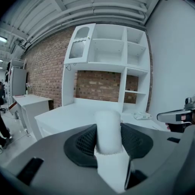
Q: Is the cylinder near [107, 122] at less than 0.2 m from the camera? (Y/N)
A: Y.
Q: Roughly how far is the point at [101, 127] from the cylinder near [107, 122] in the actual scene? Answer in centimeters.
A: 1.2 cm.
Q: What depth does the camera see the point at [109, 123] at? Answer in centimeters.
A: 7.7 cm.
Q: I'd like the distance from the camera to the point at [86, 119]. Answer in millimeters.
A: 429 mm.
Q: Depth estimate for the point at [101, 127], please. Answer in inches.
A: 3.1 in.
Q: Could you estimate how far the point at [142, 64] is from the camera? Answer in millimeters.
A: 540 mm.
